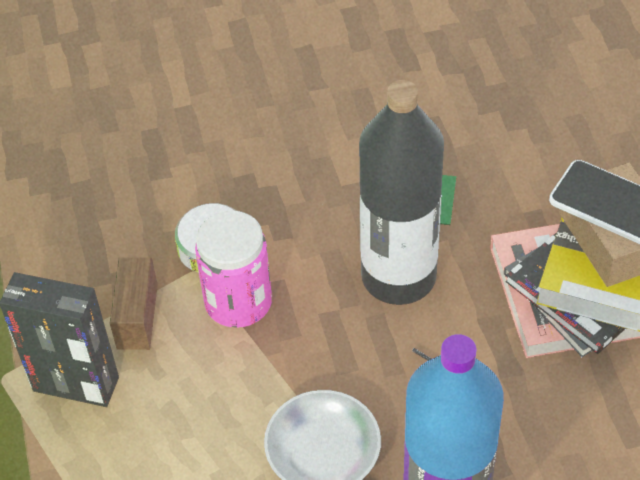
need distance the jar at column 233, row 268 to the bottle at column 400, row 198
In feet, please. Digits only.
0.7
What is the longest measurement of the block at column 133, row 303 in feet? Digits only.
0.3
Grasp planning: width of the bottle at column 400, row 198 in feet? Digits only.
0.3
Am I right that the jar at column 233, row 268 is wider than 0.13 feet?
Yes.
Distance between the box at column 60, row 338 and the block at column 133, row 303 please
In feet, please. Digits only.
0.4
